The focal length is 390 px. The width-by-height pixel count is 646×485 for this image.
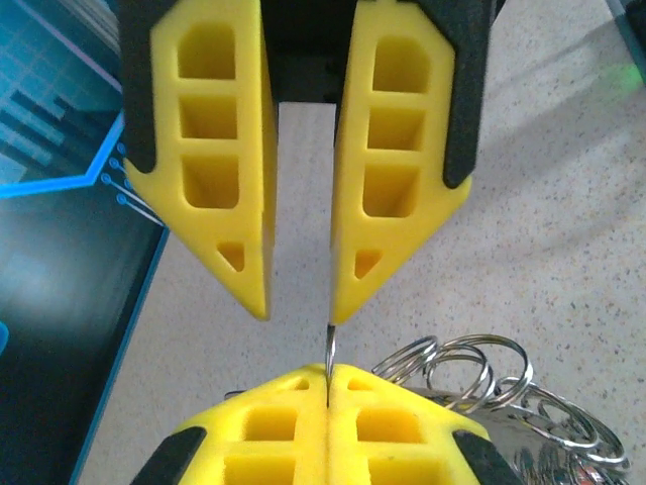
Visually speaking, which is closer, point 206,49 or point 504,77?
point 206,49

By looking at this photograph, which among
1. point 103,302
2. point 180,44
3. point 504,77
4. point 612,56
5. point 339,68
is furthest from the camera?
point 103,302

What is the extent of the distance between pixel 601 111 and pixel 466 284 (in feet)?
0.704

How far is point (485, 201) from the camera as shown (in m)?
0.398

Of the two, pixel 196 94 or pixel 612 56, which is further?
pixel 612 56

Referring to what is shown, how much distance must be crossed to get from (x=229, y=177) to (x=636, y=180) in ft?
1.247

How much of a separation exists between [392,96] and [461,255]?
336 millimetres

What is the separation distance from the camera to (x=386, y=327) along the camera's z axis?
38.9 centimetres

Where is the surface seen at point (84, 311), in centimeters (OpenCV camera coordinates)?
(-37.7, 11.0, 61.5)

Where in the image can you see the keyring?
[330,344]

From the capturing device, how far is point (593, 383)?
0.277 m

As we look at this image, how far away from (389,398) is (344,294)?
2.1 cm

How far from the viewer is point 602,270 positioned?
1.014ft

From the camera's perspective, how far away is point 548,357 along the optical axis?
0.300 metres

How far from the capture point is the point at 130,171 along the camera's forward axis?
7.2 centimetres

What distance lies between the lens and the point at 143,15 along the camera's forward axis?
6.9cm

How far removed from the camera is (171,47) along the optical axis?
0.070 metres

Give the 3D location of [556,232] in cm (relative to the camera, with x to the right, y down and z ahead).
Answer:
(20.6, -0.8, 34.3)
